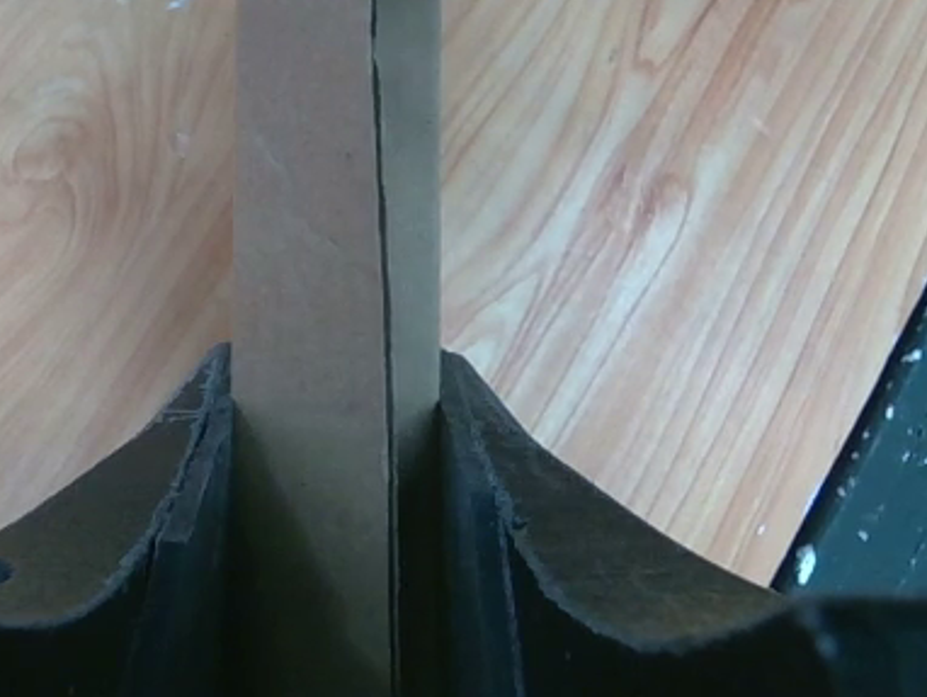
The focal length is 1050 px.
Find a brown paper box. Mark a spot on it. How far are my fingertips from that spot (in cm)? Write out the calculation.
Where the fingertips would meet: pixel (338, 373), depth ≈ 14.9 cm
Brown paper box: pixel (340, 27), depth ≈ 11.5 cm
Ahead = object depth − fingertip depth = 11.5 − 14.9 = -3.4 cm
Right of the fingertips ≈ 0.1 cm
Down from the fingertips ≈ -4.2 cm
Total distance = √(ahead² + right² + down²) = √((-3.4)² + 0.1² + (-4.2)²) = 5.4 cm
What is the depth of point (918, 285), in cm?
21.5
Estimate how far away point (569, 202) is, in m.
0.21
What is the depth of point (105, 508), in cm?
8.9
